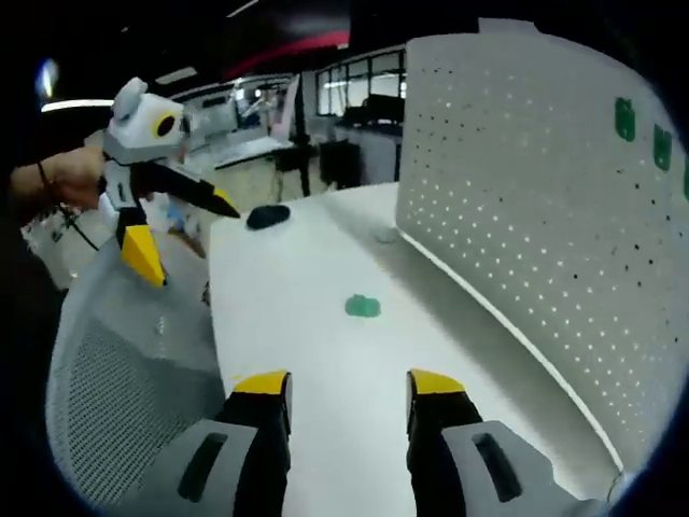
far object the spot at pixel column 521, row 150 vs the spot at pixel column 490, row 313: The spot at pixel column 490, row 313.
farther item, the spot at pixel column 384, row 120 vs the spot at pixel column 236, row 139: The spot at pixel column 236, row 139.
shallower of the spot at pixel column 394, row 452 and the spot at pixel column 271, row 303: The spot at pixel column 394, row 452.
